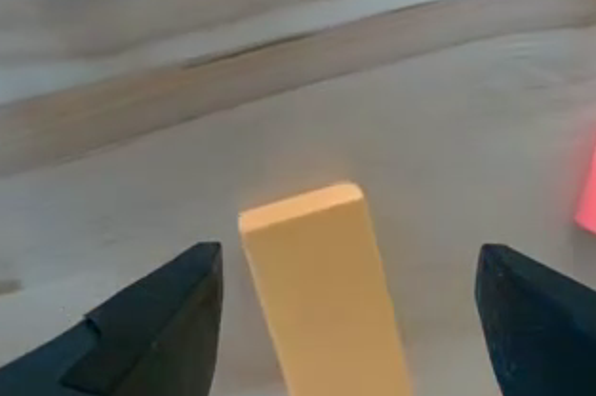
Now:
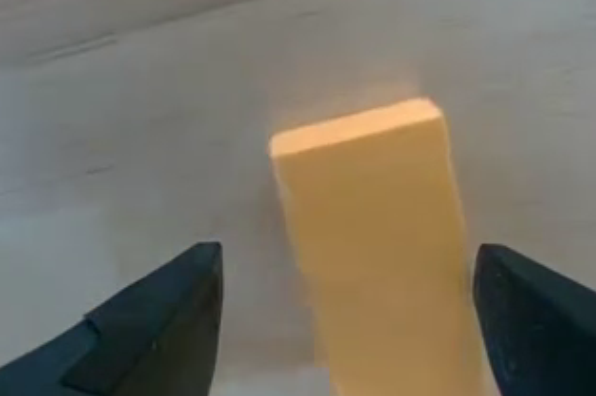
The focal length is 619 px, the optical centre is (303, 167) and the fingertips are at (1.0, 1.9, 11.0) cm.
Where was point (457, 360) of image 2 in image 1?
[393, 377]
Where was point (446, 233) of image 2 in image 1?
[373, 281]
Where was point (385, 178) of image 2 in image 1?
[325, 243]
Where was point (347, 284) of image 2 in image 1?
[302, 320]
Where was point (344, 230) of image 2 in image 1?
[297, 282]
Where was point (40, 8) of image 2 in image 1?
[68, 122]
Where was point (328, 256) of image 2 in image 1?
[286, 300]
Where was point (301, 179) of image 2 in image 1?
[262, 247]
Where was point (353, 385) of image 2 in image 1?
out of view
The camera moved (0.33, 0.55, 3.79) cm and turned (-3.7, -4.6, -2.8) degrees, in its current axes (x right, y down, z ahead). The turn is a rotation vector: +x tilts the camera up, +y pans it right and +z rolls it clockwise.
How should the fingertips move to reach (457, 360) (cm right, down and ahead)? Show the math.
Same point in image 1: (393, 377)
Lens distortion: small
Without the rotation = (393, 377) rotated by (3.7, 4.6, 2.8) degrees = (433, 341)
Disparity in x = 433 - 457 = -24 px
Pixels from centre = 433 - 303 = 130 px
Depth = (focal length * move right - pixels from centre * move ahead) / disparity = (619 * 0.33 - 130 * 3.79) / (-24) = (204.27 - 492.7) / (-24) = -288.43 / (-24) = 12.0 cm
Right of the camera = (x - centre x) * depth / focal length = (457 - 303) * 12.0 / 619 = 3.0 cm
Down from the camera = (y - centre y) * depth / focal length = (360 - 167) * 12.0 / 619 = 3.7 cm
From the fingertips = (right, down, depth) - fingertips = (3.0, 3.7, 12.0) - (1.0, 1.9, 11.0) = (2.0, 1.8, 1.0) cm
Between the fingers? no
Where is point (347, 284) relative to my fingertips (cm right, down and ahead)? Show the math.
Same point in image 1: (302, 320)
Lens distortion: small
Without the rotation = (302, 320) rotated by (3.7, 4.6, 2.8) degrees = (345, 280)
Disparity in y = 280 - 284 = -4 px, too small to triangulate
Depth by eye ≈ 11.3 cm
Right of the camera = (x - centre x) * depth / focal length = (347 - 303) * 11.3 / 619 = 0.8 cm
Down from the camera = (y - centre y) * depth / focal length = (284 - 167) * 11.3 / 619 = 2.1 cm
From the fingertips = (right, down, depth) - fingertips = (0.8, 2.1, 11.3) - (1.0, 1.9, 11.0) = (-0.2, 0.2, 0.3) cm
Between the fingers? yes
